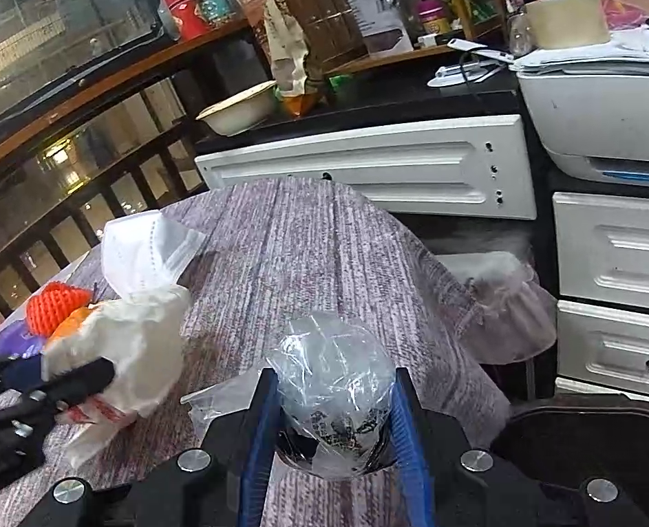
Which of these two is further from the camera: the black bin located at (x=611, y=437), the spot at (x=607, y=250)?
spot at (x=607, y=250)

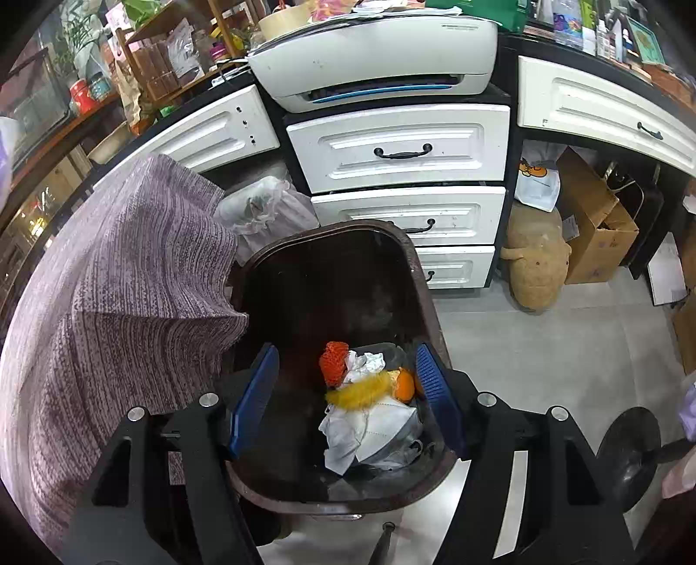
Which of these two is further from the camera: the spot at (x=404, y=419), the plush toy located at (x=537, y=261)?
plush toy located at (x=537, y=261)

